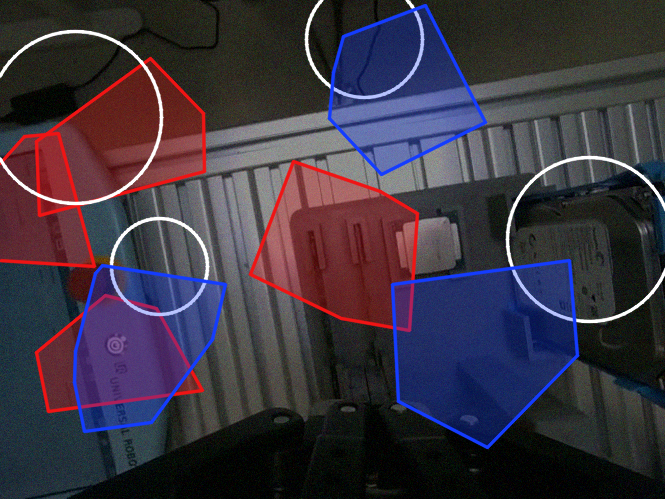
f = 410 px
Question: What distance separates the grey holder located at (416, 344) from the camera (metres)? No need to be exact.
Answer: Looks like 0.34 m.

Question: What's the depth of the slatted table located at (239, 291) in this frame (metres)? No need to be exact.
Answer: The slatted table located at (239, 291) sits about 0.35 m away.

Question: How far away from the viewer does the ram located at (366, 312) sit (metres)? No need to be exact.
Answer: The camera is 0.34 m from the ram located at (366, 312).

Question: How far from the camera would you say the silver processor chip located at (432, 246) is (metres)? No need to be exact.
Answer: 0.32 m, roughly.

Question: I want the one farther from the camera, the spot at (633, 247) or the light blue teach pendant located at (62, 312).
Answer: The light blue teach pendant located at (62, 312) is farther.

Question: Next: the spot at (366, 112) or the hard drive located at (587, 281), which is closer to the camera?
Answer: The hard drive located at (587, 281) is nearer the lens.

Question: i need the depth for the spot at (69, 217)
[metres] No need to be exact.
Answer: Roughly 0.30 m.

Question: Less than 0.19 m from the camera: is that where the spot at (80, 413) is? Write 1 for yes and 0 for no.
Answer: 0

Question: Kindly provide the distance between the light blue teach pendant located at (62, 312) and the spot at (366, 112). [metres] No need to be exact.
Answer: The distance is about 0.29 m.

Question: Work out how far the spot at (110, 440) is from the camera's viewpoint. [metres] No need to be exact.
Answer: About 0.31 m from the camera.

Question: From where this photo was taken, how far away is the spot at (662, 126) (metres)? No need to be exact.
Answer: Roughly 0.34 m.

